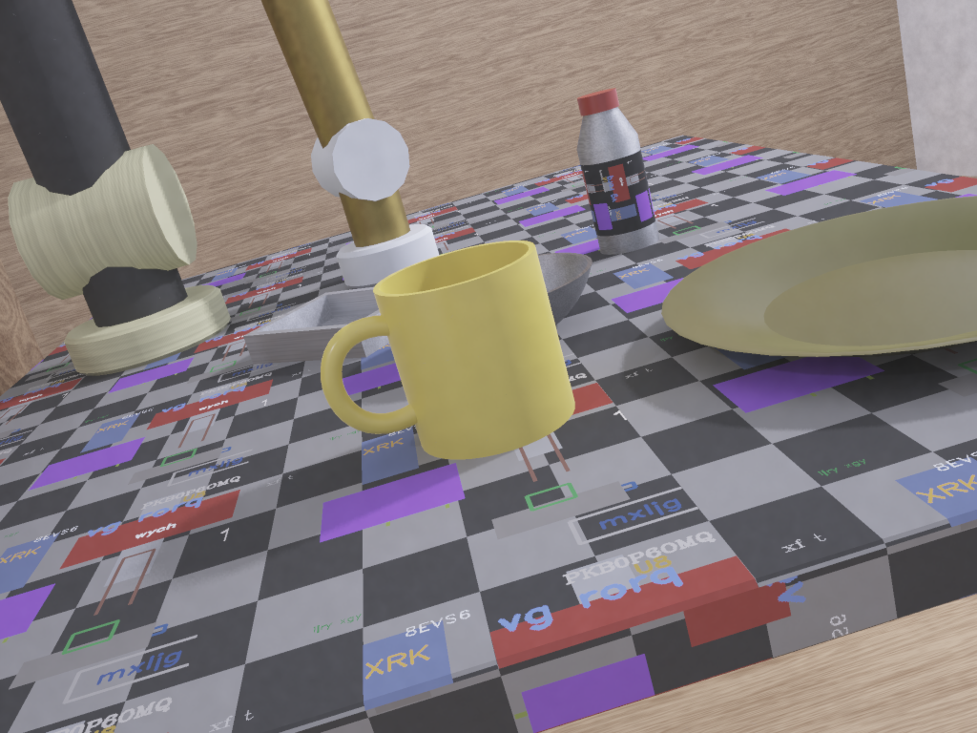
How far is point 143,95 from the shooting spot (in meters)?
2.542

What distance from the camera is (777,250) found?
1.855ft

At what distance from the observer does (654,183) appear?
0.975 metres

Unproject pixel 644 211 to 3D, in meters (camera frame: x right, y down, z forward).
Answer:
(0.119, -0.118, 0.721)

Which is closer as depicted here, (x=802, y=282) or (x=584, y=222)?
(x=802, y=282)

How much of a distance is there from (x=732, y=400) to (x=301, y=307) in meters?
0.416

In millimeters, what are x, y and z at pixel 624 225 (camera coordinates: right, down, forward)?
(104, -107, 720)

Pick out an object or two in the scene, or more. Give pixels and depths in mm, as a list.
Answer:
- mug [464,353]: 415 mm

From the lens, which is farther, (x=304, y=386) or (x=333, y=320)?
(x=333, y=320)

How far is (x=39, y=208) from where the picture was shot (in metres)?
0.780

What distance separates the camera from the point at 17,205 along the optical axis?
0.783 metres

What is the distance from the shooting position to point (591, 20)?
2976 mm

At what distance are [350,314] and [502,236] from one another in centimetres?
22.5

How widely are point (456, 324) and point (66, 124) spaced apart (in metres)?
0.512

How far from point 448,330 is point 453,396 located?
31 millimetres

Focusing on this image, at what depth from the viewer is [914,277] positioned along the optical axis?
49.3 centimetres

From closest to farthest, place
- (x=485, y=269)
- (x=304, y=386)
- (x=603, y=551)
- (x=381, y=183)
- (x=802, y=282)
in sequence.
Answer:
(x=603, y=551) < (x=485, y=269) < (x=802, y=282) < (x=304, y=386) < (x=381, y=183)

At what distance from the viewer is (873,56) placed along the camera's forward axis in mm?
3406
